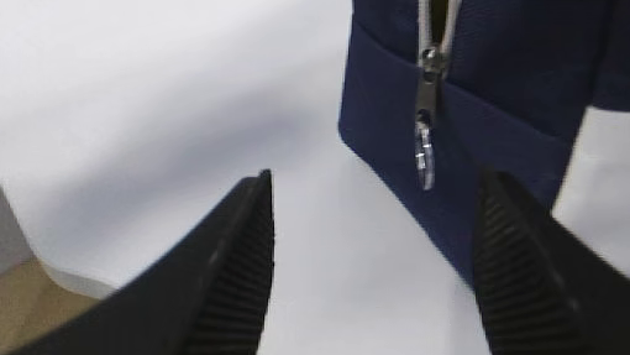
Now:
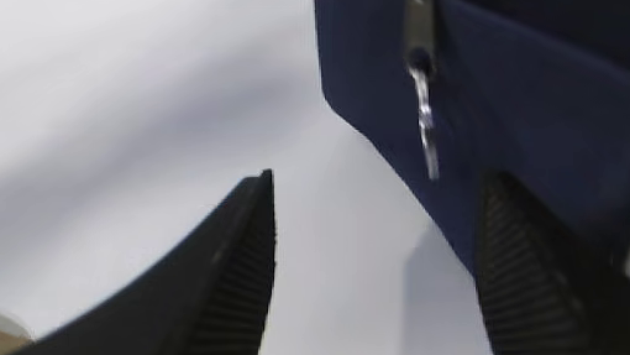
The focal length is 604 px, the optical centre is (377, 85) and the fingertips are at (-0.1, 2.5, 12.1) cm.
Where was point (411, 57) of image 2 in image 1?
[418, 115]
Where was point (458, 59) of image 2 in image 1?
[448, 119]
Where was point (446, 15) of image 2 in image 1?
[443, 92]
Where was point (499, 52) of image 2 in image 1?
[470, 117]
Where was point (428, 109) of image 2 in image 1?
[429, 146]
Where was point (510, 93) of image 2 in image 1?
[474, 140]
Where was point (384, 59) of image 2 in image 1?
[395, 115]
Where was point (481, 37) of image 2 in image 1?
[460, 107]
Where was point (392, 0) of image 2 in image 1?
[408, 80]
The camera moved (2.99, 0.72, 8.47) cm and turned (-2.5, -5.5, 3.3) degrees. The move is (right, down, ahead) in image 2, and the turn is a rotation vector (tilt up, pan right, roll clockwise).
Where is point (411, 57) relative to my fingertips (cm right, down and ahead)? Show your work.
Match in image 1: (418, 115)
Lens distortion: small
Without the rotation = (418, 115) rotated by (2.5, 5.5, -3.3) degrees = (478, 85)
Parallax in x = 478 - 411 = 67 px
Pixels from centre = 478 - 377 = 101 px
Depth = (focal length * move right - pixels from centre * move ahead) / parallax = (604 * 2.99 - 101 * 8.47) / 67 = (1805.96 - 855.47) / 67 = 950.49 / 67 = 14.2 cm
Right of the camera = (x - centre x) * depth / focal length = (411 - 377) * 14.2 / 604 = 0.8 cm
Down from the camera = (y - centre y) * depth / focal length = (57 - 85) * 14.2 / 604 = -0.7 cm
From the fingertips = (right, down, depth) - fingertips = (0.8, -0.7, 14.2) - (-0.1, 2.5, 12.1) = (0.9, -3.2, 2.1) cm
Would closing now pinch that exact spot? no
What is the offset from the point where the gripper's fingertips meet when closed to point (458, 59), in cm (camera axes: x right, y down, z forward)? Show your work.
Match in image 1: (448, 119)
Lens distortion: small
Without the rotation = (448, 119) rotated by (2.5, 5.5, -3.3) degrees = (509, 87)
Parallax in x = 509 - 458 = 51 px
Pixels from centre = 509 - 377 = 132 px
Depth = (focal length * move right - pixels from centre * move ahead) / parallax = (604 * 2.99 - 132 * 8.47) / 51 = (1805.96 - 1118.04) / 51 = 687.92 / 51 = 13.5 cm
Right of the camera = (x - centre x) * depth / focal length = (458 - 377) * 13.5 / 604 = 1.8 cm
Down from the camera = (y - centre y) * depth / focal length = (59 - 85) * 13.5 / 604 = -0.6 cm
From the fingertips = (right, down, depth) - fingertips = (1.8, -0.6, 13.5) - (-0.1, 2.5, 12.1) = (1.9, -3.1, 1.4) cm
Would closing now pinch that exact spot? no
